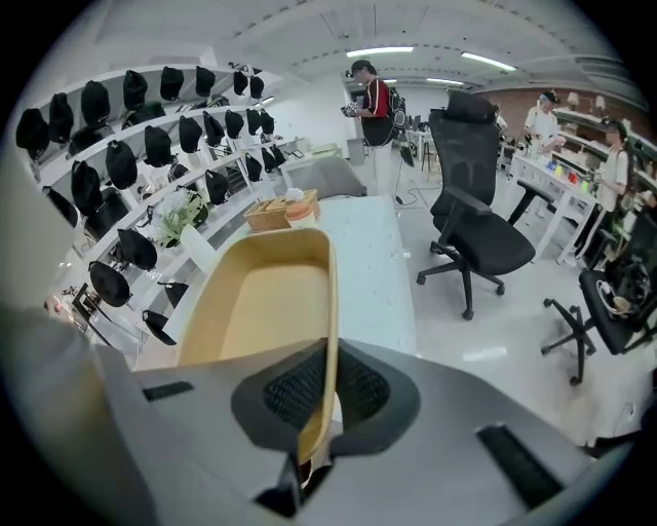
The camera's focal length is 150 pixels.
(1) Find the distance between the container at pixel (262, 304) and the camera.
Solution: 17.5 cm
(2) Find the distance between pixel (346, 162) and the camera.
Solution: 91.4 cm
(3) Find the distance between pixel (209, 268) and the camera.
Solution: 42.1 cm
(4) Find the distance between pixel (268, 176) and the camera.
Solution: 148.5 cm
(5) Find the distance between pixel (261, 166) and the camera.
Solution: 122.7 cm
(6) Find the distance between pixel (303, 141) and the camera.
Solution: 423.3 cm
